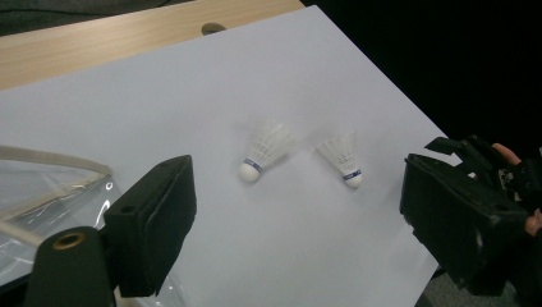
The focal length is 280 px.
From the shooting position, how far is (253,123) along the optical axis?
403mm

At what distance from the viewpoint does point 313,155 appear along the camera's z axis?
413 mm

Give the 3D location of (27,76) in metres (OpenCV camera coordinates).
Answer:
(-0.296, -0.094, 0.335)

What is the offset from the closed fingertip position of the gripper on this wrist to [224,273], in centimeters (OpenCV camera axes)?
(-6.1, 12.3, 18.8)

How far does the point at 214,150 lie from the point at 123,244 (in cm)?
30.3

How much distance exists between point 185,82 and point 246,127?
107 millimetres

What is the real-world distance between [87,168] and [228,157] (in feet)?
0.51

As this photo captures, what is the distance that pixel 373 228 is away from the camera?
1.282 ft

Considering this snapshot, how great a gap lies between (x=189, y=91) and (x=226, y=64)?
82 millimetres

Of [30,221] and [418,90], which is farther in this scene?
[418,90]

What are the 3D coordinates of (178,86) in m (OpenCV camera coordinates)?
(-0.130, -0.094, 0.387)

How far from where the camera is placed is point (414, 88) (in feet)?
2.39

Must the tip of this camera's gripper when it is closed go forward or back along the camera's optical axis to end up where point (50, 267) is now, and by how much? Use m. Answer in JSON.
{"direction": "back", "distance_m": 0.060}

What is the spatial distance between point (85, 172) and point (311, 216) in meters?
0.27

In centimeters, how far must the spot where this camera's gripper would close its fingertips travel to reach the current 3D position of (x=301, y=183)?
27.4

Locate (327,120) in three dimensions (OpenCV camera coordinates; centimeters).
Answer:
(9.2, -5.4, 45.4)

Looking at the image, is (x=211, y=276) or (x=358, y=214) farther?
(x=358, y=214)

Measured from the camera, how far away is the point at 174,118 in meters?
0.36

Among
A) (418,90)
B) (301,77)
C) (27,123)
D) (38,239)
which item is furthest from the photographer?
(418,90)

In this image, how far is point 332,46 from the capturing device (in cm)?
54.9

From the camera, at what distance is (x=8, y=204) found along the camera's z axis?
26.3 cm

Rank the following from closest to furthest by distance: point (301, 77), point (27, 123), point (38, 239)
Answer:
point (38, 239)
point (27, 123)
point (301, 77)

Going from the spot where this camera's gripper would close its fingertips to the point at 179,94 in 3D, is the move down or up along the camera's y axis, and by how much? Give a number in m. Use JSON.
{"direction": "up", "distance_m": 0.090}

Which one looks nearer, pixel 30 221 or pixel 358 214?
pixel 30 221

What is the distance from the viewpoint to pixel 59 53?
0.36m

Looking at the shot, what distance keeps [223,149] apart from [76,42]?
0.26 m

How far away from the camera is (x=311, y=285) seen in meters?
0.33
